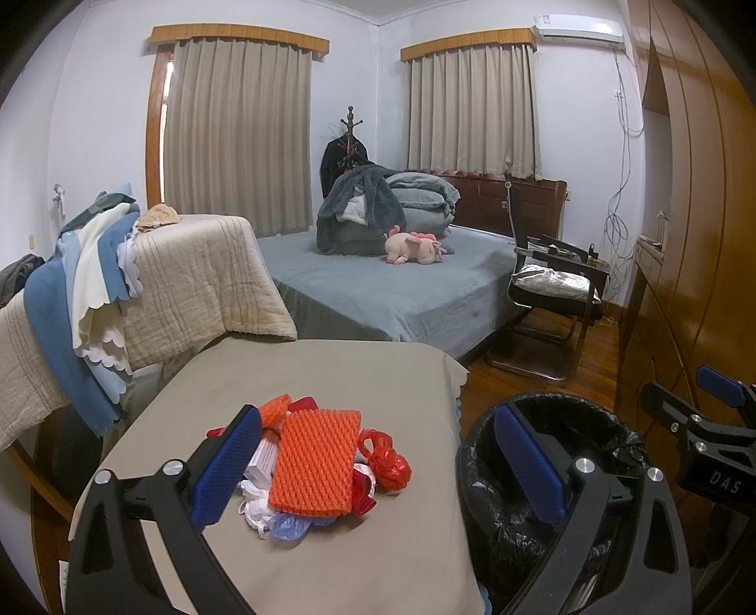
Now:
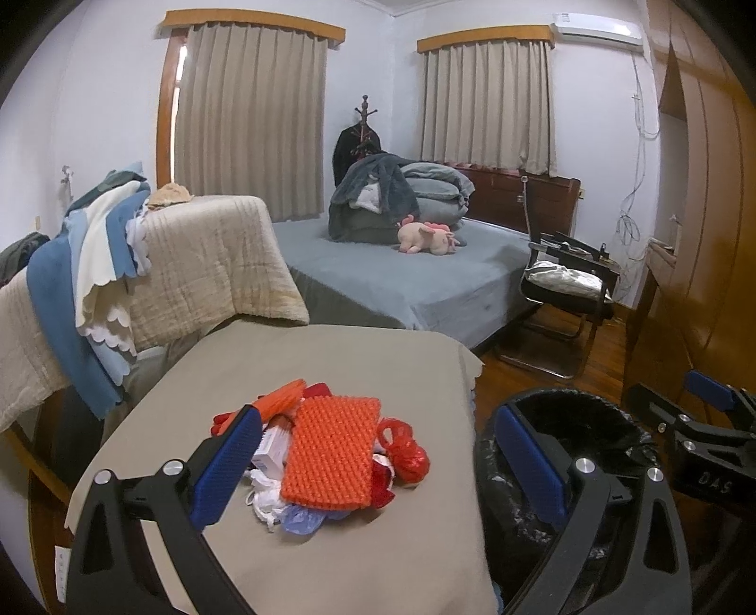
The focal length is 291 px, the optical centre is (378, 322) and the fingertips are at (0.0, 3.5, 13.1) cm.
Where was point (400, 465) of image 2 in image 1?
[381, 473]
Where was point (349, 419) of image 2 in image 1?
[331, 431]
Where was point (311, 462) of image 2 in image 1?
[295, 473]
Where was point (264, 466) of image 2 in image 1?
[254, 477]
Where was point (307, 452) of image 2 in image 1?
[292, 464]
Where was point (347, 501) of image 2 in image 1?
[330, 508]
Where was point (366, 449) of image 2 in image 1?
[347, 459]
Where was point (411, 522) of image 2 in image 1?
[396, 527]
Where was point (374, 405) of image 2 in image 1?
[354, 418]
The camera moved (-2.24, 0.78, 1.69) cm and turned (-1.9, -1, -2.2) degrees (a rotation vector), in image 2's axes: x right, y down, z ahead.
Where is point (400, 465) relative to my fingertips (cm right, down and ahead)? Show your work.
Same point in image 1: (381, 473)
Lens distortion: too large to triangulate
Depth: about 30.3 cm
Right of the camera: about 2.6 cm
Down from the camera: about 16.3 cm
From the fingertips = (right, down, depth) - fingertips = (2.6, 16.3, 30.3) - (0.0, 3.5, 13.1) = (2.6, 12.8, 17.2) cm
Between the fingers? no
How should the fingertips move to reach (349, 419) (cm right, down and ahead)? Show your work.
Same point in image 1: (331, 431)
Lens distortion: too large to triangulate
Depth: about 32.0 cm
Right of the camera: about -3.3 cm
Down from the camera: about 11.1 cm
From the fingertips = (right, down, depth) - fingertips = (-3.3, 11.1, 32.0) - (0.0, 3.5, 13.1) = (-3.3, 7.6, 18.9) cm
Between the fingers? no
